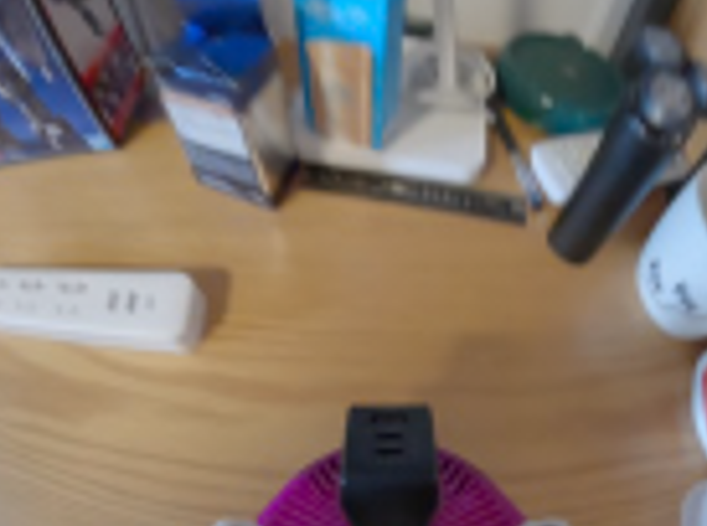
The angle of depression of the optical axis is 63°.
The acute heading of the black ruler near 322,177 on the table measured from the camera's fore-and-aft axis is 77°.
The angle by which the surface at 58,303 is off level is 1°.
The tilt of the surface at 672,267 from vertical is 3°.
